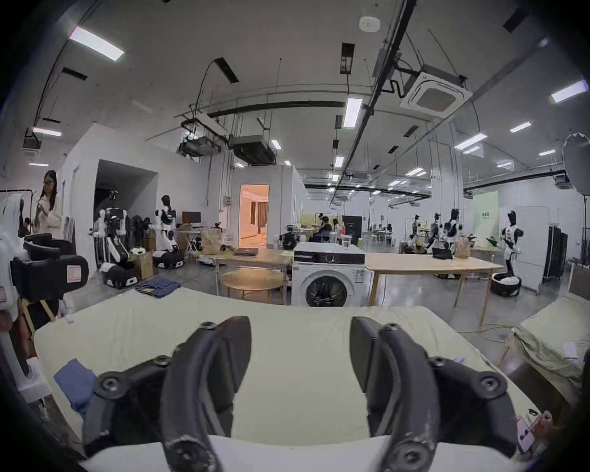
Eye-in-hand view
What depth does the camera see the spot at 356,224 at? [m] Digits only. 7.54
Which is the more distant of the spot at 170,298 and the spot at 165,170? spot at 165,170
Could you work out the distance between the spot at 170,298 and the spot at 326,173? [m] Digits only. 8.69
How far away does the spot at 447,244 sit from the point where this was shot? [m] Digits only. 3.14
